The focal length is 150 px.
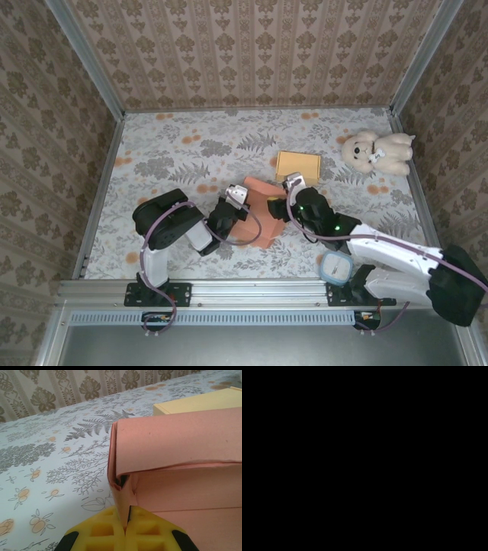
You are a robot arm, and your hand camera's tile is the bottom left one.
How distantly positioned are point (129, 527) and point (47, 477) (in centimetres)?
17.1

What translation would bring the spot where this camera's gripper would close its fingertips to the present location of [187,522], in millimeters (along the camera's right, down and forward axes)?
(55, 20, 34)

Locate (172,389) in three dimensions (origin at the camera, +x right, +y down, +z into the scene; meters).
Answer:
(0.147, -0.207, 0.424)

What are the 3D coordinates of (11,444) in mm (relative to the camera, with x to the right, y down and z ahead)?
(-220, -33, 291)

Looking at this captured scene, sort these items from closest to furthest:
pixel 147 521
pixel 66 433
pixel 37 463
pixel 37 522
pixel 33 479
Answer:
pixel 147 521 < pixel 37 522 < pixel 33 479 < pixel 37 463 < pixel 66 433

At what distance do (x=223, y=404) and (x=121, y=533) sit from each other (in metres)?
0.24

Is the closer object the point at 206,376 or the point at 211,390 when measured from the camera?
the point at 211,390

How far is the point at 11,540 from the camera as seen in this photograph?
0.14m

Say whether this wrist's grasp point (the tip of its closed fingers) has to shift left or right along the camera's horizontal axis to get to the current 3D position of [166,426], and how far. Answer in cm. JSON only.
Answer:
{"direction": "right", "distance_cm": 1.8}

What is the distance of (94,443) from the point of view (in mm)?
253

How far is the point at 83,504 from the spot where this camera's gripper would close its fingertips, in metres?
0.08

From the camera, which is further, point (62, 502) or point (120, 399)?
point (120, 399)

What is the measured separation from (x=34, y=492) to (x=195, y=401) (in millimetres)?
271

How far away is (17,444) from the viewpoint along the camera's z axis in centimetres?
28.5

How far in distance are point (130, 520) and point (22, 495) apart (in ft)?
0.56

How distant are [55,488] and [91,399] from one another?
0.38 metres

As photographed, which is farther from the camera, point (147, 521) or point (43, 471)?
point (43, 471)

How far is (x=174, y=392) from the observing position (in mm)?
399

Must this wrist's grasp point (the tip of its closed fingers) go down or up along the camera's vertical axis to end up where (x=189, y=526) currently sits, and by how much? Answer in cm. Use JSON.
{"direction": "down", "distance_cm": 2.2}

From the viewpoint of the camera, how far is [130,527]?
0.07m

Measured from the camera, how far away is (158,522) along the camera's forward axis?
7.0 centimetres

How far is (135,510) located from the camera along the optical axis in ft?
0.28

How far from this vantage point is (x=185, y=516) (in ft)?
0.43

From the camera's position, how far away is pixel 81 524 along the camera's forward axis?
69 millimetres

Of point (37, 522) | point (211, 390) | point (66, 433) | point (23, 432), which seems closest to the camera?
point (37, 522)

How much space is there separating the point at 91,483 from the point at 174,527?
0.13 m

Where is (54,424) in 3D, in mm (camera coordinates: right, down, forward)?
(-156, -85, 338)
